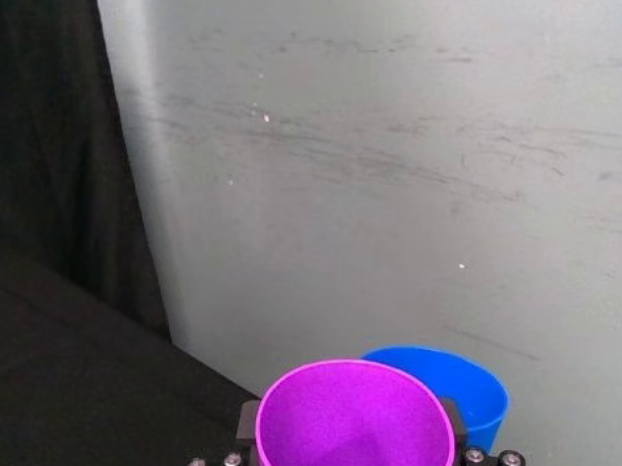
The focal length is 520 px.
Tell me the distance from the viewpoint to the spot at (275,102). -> 74.5cm
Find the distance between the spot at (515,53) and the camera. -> 52.2cm
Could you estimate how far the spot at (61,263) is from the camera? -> 83.5cm
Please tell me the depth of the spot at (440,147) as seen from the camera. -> 60.3cm
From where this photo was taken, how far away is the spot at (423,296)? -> 67.9cm
